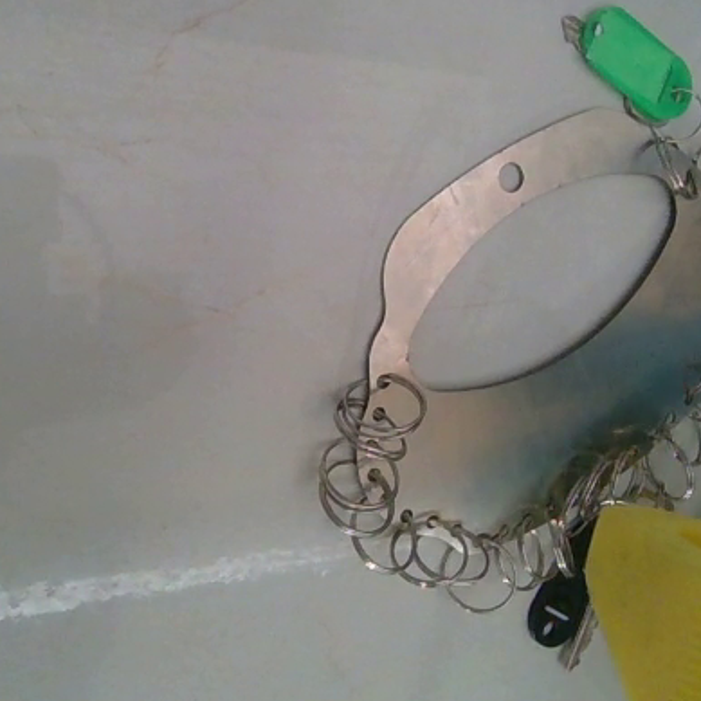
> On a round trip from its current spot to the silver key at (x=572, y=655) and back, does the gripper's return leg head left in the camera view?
Yes
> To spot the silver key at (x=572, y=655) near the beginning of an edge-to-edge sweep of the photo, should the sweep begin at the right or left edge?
Right
